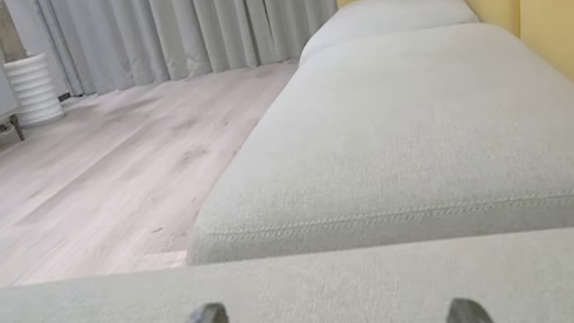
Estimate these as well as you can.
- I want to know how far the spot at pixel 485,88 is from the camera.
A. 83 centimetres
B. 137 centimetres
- A. 83 centimetres
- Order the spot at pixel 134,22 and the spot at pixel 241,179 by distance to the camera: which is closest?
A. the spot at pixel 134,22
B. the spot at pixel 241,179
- B. the spot at pixel 241,179
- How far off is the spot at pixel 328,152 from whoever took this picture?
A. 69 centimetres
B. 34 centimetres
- A. 69 centimetres
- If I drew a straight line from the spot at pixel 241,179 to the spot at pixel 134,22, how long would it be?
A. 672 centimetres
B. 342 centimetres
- B. 342 centimetres
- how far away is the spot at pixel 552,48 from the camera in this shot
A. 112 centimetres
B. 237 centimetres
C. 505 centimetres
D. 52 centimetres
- A. 112 centimetres
